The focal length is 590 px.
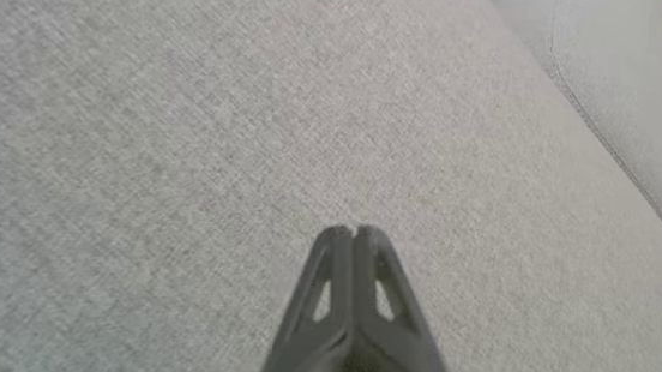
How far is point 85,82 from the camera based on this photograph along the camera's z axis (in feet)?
0.492

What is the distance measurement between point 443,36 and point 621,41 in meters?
0.575

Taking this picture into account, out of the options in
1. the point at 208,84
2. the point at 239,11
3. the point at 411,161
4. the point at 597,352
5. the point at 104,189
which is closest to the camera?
the point at 104,189

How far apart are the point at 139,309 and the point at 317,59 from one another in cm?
11.5

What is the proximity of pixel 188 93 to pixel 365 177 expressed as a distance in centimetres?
6.6

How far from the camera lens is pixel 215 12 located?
0.190 m

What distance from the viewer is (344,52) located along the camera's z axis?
0.747 feet

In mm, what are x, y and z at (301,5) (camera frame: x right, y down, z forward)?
(-11, -68, 224)

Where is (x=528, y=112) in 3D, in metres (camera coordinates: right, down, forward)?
(0.112, -0.042, 0.328)

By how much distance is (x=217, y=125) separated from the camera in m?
0.171

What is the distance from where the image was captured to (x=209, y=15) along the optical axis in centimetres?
18.8

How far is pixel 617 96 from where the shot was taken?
0.636m

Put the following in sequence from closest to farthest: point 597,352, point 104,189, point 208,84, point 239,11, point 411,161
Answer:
point 104,189
point 208,84
point 239,11
point 411,161
point 597,352

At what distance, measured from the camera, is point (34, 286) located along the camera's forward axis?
0.125m

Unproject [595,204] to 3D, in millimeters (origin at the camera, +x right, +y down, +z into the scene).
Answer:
(152, 11, 332)

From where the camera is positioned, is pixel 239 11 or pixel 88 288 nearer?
pixel 88 288

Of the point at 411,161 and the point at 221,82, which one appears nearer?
the point at 221,82

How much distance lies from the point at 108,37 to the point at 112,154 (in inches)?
1.39

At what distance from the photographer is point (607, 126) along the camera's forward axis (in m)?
0.610

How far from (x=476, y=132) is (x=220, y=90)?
0.137 meters

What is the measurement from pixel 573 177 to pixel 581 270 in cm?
7.2

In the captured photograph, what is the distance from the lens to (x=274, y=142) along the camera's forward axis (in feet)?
0.598

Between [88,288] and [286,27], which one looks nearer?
[88,288]
